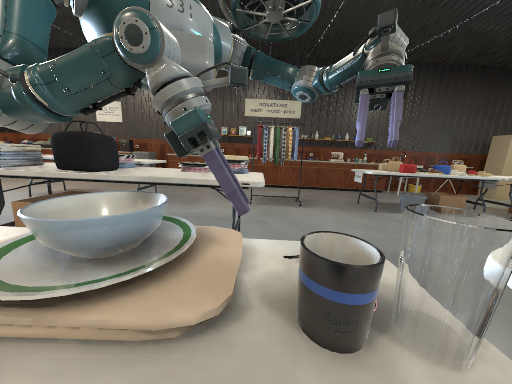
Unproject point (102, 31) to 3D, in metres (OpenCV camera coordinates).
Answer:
(-0.276, -0.288, 0.347)

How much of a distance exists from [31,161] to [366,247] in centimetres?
255.4

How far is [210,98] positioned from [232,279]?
649.2cm

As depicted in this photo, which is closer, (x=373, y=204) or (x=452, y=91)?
(x=373, y=204)

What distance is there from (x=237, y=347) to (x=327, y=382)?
80mm

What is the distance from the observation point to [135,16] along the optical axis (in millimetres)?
203

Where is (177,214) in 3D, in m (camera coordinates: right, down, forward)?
(-1.176, 0.337, 2.894)

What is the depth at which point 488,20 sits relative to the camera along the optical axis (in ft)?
13.26

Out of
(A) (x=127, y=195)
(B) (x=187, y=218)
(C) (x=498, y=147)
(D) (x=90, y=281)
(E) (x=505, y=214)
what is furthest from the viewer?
(C) (x=498, y=147)

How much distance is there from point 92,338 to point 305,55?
6841mm

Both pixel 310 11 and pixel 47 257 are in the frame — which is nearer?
pixel 47 257

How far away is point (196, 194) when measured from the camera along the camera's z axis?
4.35 metres

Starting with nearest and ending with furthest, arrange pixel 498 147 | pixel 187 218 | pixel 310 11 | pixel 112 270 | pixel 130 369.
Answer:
pixel 130 369 → pixel 112 270 → pixel 310 11 → pixel 187 218 → pixel 498 147

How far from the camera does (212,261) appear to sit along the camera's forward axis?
0.892ft

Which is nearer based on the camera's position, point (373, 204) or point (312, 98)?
point (312, 98)

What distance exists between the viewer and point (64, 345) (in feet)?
0.58

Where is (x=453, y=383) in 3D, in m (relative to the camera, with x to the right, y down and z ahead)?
(0.164, 0.159, 0.160)

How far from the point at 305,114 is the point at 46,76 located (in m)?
6.33

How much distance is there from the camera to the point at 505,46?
4.77 metres

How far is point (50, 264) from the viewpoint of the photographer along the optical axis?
0.23 m

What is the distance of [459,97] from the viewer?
575.0 cm

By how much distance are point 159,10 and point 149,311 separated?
1.499ft

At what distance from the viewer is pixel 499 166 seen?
17.914 feet
